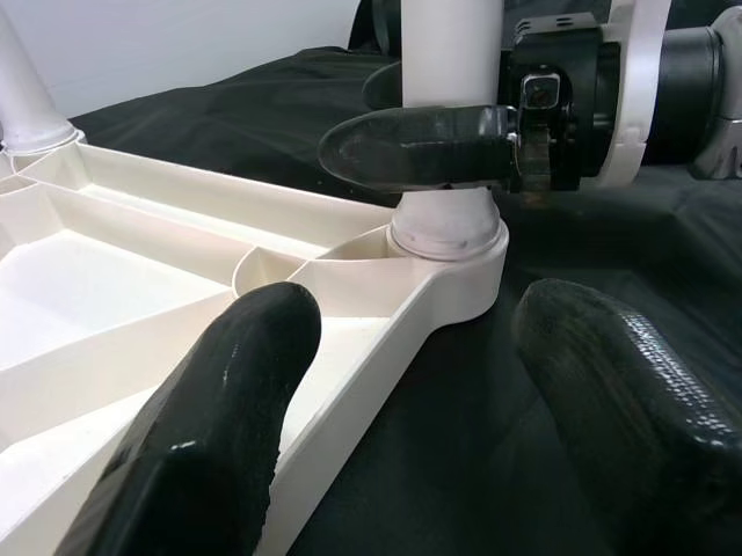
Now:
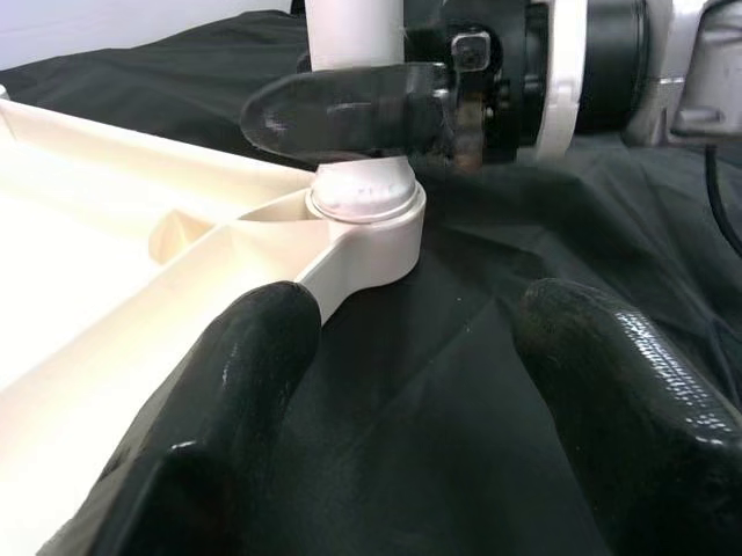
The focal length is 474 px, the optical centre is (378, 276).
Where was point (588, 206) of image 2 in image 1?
[683, 246]
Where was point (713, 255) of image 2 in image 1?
out of view
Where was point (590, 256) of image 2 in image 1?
[694, 303]
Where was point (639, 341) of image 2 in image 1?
on the gripper
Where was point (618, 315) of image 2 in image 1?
on the gripper
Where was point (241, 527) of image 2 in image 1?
on the gripper
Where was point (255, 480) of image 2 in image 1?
on the gripper
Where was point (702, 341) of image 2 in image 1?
out of view
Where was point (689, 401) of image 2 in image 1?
on the gripper
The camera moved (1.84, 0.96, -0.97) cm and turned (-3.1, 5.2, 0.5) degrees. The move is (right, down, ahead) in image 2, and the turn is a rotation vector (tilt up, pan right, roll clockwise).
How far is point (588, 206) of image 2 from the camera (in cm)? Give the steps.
In image 1: (683, 246)
Lens distortion: small
Corrected for the turn = (683, 246) rotated by (3.1, -5.2, -0.5) degrees = (626, 220)
Shift in x = 626 - 588 = 38 px
Pixels from centre = 626 - 378 = 248 px
Depth = (focal length × move right - pixels from centre × move ahead) / shift = (474 × 1.84 - 248 × (-0.97)) / 38 = (872.16 - (-240.56)) / 38 = 1112.72 / 38 = 29.3 cm
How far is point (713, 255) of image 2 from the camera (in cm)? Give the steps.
In image 1: out of view, so can't triangulate
Estimated depth ≈ 24.6 cm
